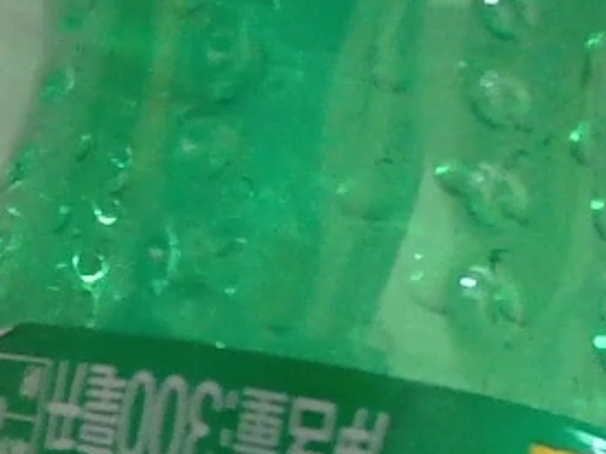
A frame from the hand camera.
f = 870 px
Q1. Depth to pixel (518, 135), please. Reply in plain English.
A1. Along the camera's viewing axis, pixel (518, 135) is 7.0 cm out.

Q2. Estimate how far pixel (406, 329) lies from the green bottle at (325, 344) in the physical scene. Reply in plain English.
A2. The green bottle at (325, 344) and pixel (406, 329) are 0.6 cm apart.

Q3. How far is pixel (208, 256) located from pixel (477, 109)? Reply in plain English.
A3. A string stretched from pixel (208, 256) to pixel (477, 109) would measure 2.4 cm.

